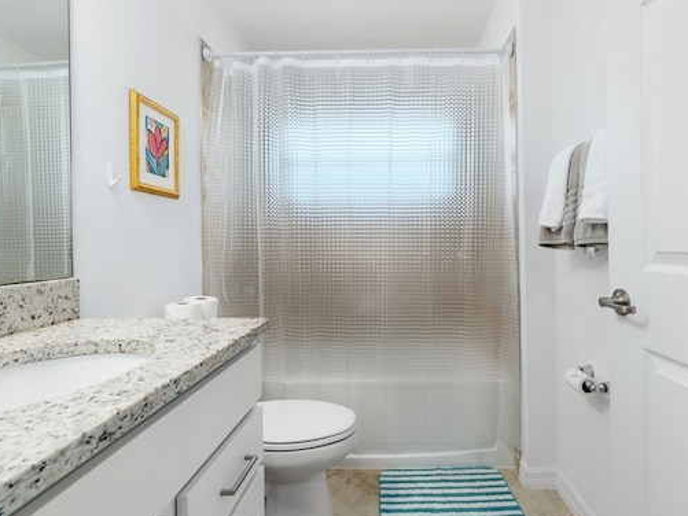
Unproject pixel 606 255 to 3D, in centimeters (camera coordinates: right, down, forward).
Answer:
(90, -1, 119)

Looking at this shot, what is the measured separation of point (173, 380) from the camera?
0.57m

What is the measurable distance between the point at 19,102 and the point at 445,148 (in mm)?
1453

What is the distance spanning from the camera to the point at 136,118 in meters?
1.35

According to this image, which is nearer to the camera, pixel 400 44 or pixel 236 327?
pixel 236 327

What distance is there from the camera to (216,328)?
884mm

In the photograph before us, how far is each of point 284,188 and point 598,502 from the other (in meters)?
1.77

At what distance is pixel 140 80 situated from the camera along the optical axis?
1.41 meters

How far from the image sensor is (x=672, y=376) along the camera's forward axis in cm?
73

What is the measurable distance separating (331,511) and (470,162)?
1574 millimetres

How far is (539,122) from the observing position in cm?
154

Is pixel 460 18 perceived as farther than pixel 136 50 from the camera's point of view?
Yes

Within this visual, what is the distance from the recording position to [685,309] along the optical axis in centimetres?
68

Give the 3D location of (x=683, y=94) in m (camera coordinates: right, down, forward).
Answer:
(0.67, -0.33, 0.67)

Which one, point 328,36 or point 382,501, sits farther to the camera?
point 328,36

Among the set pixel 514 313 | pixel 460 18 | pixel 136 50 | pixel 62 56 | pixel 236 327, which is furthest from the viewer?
pixel 460 18

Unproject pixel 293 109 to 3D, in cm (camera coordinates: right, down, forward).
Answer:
(-23, -70, 176)

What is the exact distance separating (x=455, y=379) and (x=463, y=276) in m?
0.50

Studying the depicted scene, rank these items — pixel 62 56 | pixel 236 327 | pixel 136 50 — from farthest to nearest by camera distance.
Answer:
pixel 136 50
pixel 62 56
pixel 236 327

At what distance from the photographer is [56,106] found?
1.10 m

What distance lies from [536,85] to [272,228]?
134 cm

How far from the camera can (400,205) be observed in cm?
171

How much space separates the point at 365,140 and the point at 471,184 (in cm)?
53
